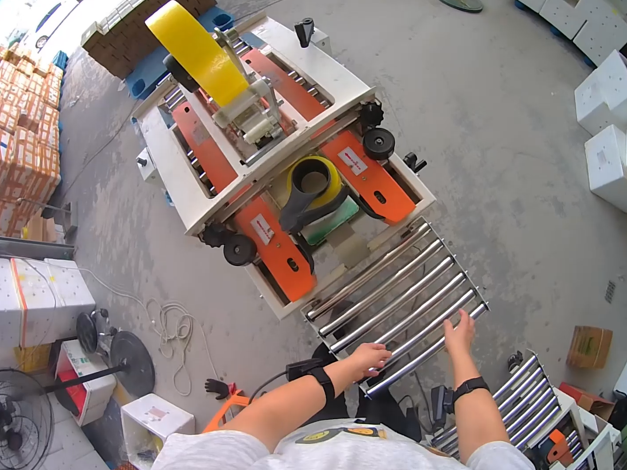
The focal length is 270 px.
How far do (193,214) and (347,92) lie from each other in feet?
1.448

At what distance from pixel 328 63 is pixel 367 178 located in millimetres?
317

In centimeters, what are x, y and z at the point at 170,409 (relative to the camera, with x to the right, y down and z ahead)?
(-85.0, 98.6, 118.2)

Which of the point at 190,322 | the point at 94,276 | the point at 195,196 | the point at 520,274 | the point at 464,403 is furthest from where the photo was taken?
the point at 94,276

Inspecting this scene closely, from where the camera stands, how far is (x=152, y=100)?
2.275ft

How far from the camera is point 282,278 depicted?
645 mm

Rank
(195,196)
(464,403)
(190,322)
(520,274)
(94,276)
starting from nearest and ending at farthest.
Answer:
(464,403)
(195,196)
(520,274)
(190,322)
(94,276)

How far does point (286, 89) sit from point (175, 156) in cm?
35.7

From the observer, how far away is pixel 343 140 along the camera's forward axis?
25.47 inches

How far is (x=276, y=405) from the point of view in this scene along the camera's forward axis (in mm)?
330

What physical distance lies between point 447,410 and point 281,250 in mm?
497

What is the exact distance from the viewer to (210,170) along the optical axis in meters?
0.731

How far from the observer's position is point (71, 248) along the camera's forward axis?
1520mm

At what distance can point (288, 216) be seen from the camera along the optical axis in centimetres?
53.6

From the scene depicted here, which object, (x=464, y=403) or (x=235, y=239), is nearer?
(x=464, y=403)

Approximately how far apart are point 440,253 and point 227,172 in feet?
1.990

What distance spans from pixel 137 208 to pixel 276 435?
166.6 centimetres

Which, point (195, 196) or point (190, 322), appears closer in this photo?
point (195, 196)

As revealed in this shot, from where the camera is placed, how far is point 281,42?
628 mm

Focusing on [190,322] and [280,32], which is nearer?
[280,32]

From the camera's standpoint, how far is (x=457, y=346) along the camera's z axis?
45.5 cm

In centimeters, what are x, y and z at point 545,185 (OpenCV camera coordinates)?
(125.7, -30.6, 107.7)

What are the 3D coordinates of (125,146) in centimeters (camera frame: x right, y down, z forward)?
(-138.7, -68.6, 158.9)
